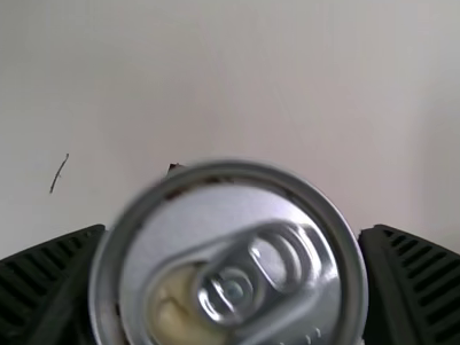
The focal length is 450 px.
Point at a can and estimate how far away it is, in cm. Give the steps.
Location: (228, 282)
Endpoints: (90, 298), (366, 298)
Size in the image = 366 - 90 = 276 px
Physical size ~ 6.0 cm
Distance from the camera = focal length * physical size / size in the image = 450 * 6.0 / 276 = 9.8 cm
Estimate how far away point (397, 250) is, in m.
0.110
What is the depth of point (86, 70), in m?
0.246
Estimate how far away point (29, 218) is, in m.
0.234
